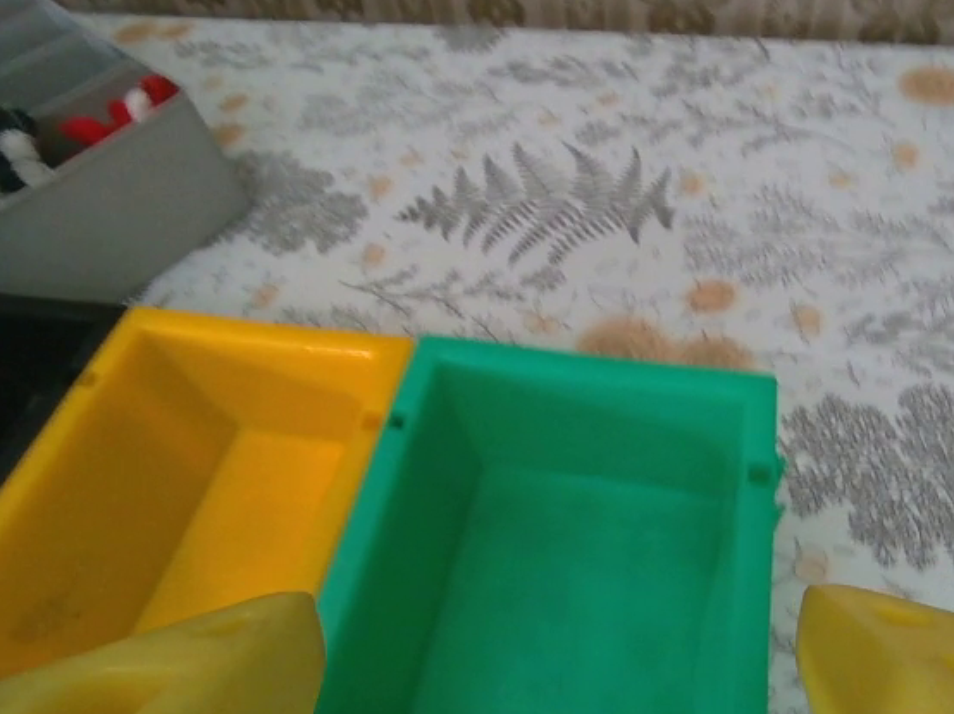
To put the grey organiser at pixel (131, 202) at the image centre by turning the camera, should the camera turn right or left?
Left.
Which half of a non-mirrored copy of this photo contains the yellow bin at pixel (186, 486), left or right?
Left.
